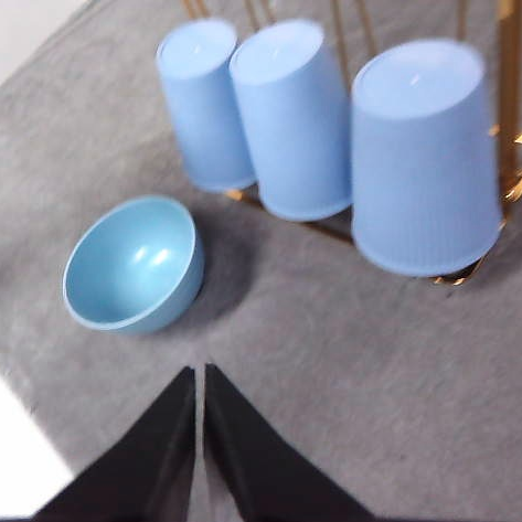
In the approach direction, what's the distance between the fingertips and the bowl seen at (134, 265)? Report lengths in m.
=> 0.302 meters from the fingertips.
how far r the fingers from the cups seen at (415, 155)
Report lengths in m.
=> 0.172 meters from the fingertips.
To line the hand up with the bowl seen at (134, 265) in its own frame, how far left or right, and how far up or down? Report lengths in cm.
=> You'd move 5.6 centimeters left and 8.7 centimeters down.
